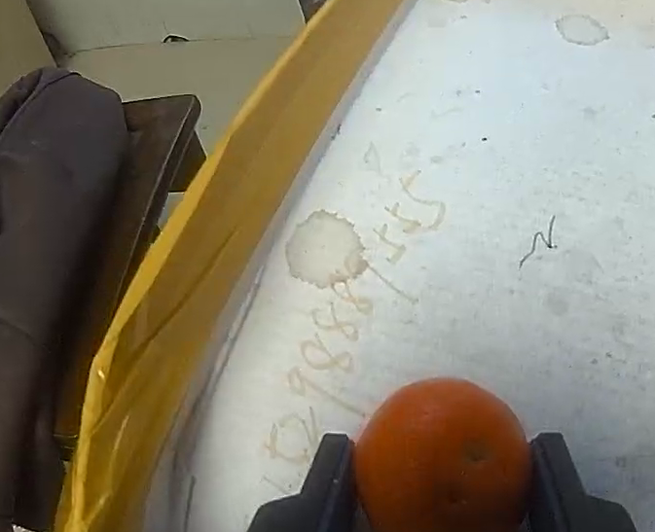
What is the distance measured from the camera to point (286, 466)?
0.424 feet

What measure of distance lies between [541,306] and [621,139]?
0.240 feet

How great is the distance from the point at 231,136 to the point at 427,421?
0.076m

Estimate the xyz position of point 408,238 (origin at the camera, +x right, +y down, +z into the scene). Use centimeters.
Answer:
(2.2, -0.7, 16.1)

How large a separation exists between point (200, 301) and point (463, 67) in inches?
5.13

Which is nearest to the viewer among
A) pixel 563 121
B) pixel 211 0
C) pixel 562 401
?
pixel 562 401

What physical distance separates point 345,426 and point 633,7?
0.217 m

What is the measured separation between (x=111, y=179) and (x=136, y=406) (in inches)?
20.89

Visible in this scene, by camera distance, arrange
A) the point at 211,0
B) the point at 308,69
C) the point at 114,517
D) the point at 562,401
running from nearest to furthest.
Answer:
the point at 114,517 < the point at 562,401 < the point at 308,69 < the point at 211,0

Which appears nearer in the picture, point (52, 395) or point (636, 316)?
point (636, 316)

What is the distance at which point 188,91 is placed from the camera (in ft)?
5.019

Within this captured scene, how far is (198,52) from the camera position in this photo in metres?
1.638

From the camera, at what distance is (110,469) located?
0.099 meters

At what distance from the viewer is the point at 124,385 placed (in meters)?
0.107

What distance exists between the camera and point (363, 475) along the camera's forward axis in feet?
0.338

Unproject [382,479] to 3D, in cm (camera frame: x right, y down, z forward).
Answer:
(0.9, 3.7, 9.9)

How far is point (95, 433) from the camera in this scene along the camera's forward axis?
9.8cm

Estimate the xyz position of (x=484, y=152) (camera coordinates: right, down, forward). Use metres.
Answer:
(0.047, -0.035, 0.177)

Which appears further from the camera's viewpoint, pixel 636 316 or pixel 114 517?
pixel 636 316

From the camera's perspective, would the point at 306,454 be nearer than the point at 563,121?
Yes

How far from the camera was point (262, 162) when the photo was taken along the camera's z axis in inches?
5.84

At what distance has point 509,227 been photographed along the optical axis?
0.524 feet

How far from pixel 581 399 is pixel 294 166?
0.320ft
